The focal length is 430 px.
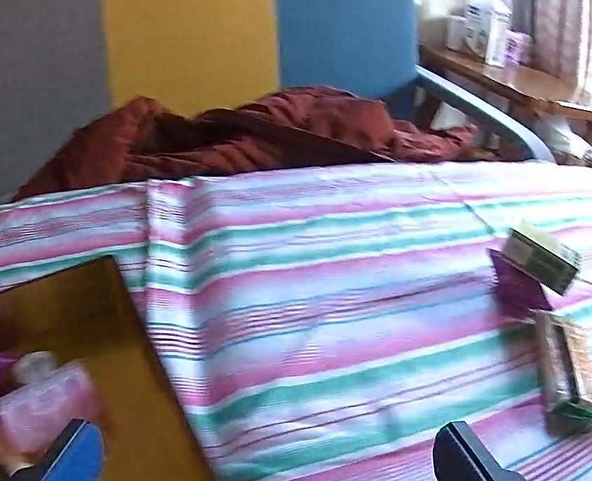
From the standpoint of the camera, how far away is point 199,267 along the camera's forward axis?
0.372 metres

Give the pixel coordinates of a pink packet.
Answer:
(45, 404)

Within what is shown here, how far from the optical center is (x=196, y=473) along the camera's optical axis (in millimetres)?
213

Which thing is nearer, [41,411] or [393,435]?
[41,411]

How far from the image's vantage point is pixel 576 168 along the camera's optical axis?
0.645 metres

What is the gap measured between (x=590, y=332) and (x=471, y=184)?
258 millimetres

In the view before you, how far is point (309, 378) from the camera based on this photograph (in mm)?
274

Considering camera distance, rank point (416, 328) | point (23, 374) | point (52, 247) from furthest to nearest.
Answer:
point (52, 247) → point (416, 328) → point (23, 374)

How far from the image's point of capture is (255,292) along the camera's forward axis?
13.35 inches

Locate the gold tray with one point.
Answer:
[158, 370]

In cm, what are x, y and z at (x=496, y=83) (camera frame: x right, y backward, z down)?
(53.2, -100.8, -43.2)

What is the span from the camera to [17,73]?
2.556 ft

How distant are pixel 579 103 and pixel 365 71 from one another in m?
0.642

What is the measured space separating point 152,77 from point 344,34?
0.458 m

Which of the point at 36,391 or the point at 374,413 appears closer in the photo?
the point at 36,391

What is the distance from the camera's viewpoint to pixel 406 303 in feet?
1.122

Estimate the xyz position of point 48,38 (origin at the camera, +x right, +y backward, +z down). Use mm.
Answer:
(-535, -774, -476)

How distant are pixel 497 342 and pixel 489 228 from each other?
17.4 cm

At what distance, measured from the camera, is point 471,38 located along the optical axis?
4.035 ft
